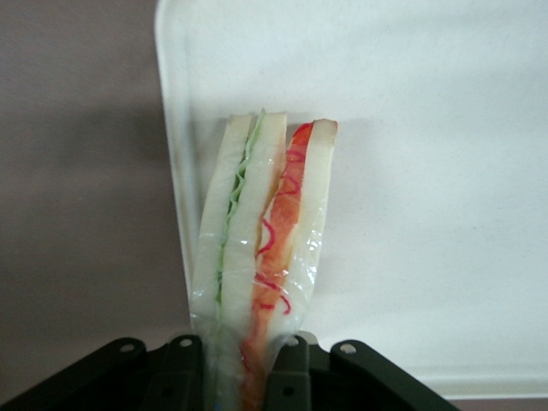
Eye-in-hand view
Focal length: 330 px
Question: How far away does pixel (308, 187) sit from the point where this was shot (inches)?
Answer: about 5.2 in

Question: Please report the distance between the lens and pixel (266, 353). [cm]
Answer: about 11.0 cm

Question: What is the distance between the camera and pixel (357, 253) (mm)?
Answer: about 205 mm

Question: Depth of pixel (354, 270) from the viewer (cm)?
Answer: about 20.9 cm

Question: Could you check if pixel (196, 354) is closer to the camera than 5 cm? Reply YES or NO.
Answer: NO

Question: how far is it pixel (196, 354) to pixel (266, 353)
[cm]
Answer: about 2.4 cm

